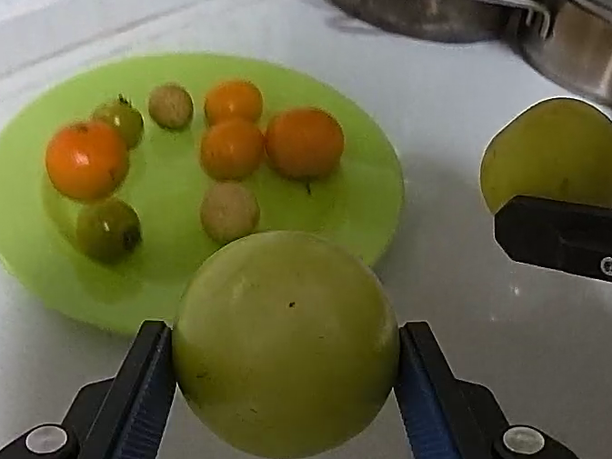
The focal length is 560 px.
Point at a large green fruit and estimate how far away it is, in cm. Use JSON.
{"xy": [287, 327], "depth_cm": 9.8}
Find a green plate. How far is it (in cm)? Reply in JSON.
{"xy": [353, 208], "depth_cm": 28.0}
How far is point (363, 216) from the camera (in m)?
0.27
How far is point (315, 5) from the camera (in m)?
0.50
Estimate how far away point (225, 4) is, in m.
0.49
